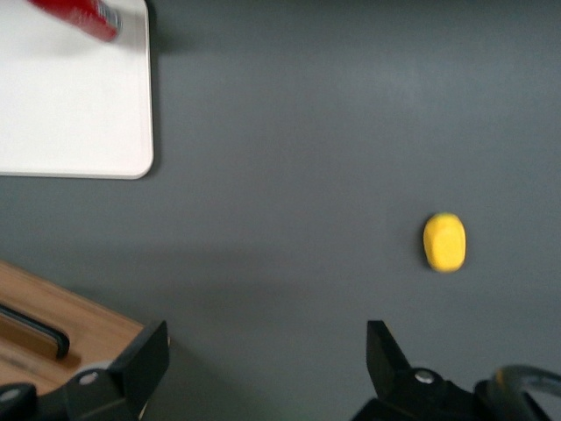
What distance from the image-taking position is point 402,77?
0.465 metres

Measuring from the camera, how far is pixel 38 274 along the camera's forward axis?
22.41 inches

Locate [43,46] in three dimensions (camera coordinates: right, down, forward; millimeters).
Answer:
(-360, -246, 499)

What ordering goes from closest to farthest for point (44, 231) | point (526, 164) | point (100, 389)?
point (100, 389), point (526, 164), point (44, 231)

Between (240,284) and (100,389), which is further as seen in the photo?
(240,284)

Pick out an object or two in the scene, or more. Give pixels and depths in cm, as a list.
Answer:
- bottle [81, 18]: 40.9 cm

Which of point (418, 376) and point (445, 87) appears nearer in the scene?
point (418, 376)

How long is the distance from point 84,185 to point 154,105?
174 millimetres

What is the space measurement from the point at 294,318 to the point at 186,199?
255 millimetres

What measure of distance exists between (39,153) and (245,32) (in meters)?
0.372

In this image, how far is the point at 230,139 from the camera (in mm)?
501

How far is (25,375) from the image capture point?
0.402 metres

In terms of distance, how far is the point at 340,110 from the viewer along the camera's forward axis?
48.0cm

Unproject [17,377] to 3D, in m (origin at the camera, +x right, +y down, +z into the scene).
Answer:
(-0.317, 0.198, 0.398)

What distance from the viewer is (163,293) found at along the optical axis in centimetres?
55.6

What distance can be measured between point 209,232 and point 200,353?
21.2cm

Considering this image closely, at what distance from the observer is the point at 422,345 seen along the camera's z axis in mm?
531

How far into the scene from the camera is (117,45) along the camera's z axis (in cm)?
49.1
